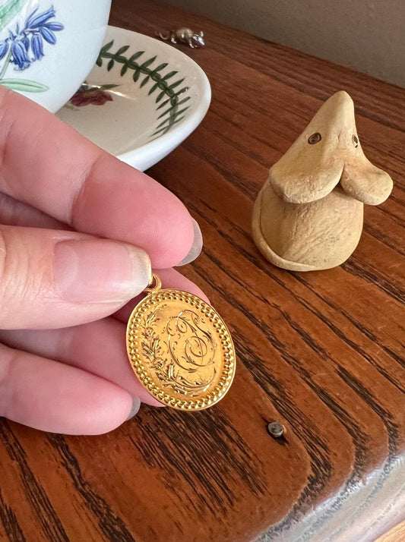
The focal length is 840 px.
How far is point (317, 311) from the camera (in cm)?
15.9
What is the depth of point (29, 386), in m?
0.14
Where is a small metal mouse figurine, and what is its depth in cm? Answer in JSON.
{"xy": [185, 37], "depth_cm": 28.6}
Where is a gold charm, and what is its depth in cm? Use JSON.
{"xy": [180, 349], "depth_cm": 14.2}
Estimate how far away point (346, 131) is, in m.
0.15
